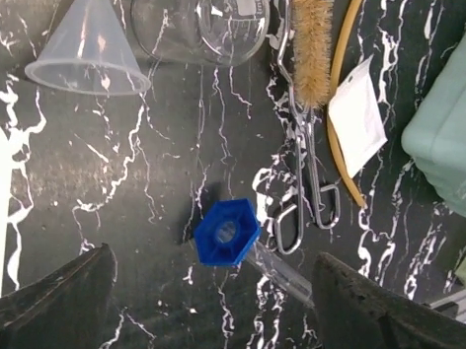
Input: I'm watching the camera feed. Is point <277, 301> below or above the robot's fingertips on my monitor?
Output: below
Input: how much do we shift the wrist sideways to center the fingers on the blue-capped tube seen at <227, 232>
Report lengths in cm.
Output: right 1.1
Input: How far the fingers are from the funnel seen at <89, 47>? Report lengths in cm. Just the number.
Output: 14.0
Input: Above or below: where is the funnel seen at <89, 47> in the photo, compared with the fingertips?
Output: above
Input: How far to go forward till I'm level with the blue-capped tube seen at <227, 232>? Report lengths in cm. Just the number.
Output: 10.3
